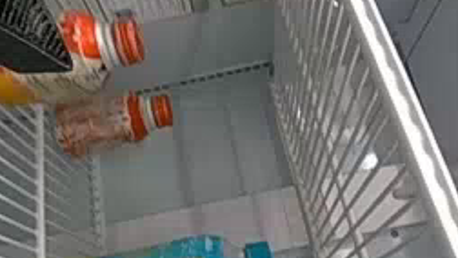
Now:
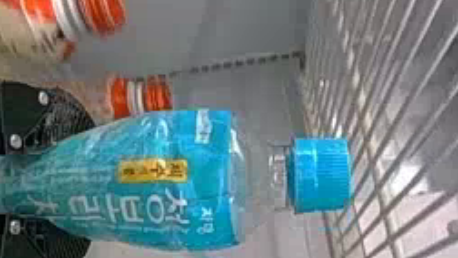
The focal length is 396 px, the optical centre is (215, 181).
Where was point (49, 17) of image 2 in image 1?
[96, 56]
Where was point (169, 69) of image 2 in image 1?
[164, 83]
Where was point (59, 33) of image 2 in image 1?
[102, 66]
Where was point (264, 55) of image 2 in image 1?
[240, 67]
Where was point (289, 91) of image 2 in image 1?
[263, 95]
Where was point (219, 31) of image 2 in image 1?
[203, 51]
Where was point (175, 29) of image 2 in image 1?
[168, 51]
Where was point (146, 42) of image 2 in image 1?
[145, 63]
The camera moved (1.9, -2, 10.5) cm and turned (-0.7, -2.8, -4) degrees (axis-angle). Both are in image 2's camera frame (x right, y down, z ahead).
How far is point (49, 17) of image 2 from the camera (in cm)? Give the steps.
Same point in image 1: (96, 56)
Lens distortion: small
Without the rotation = (96, 56) rotated by (0.7, 2.8, 4) degrees = (125, 45)
Disparity in x = 125 - 49 = 76 px
Pixels from centre = 125 - 215 = -90 px
Depth = (focal length × move right - pixels from centre × move ahead) / disparity = (396 × 1.9 - (-90) × 10.5) / 76 = (752.4 - (-945)) / 76 = 1697.4 / 76 = 22.3 cm
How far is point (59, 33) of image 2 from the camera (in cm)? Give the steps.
Same point in image 1: (102, 66)
Lens distortion: small
Without the rotation = (102, 66) rotated by (0.7, 2.8, 4) degrees = (131, 55)
Disparity in x = 131 - 59 = 72 px
Pixels from centre = 131 - 215 = -84 px
Depth = (focal length × move right - pixels from centre × move ahead) / disparity = (396 × 1.9 - (-84) × 10.5) / 72 = (752.4 - (-882)) / 72 = 1634.4 / 72 = 22.7 cm
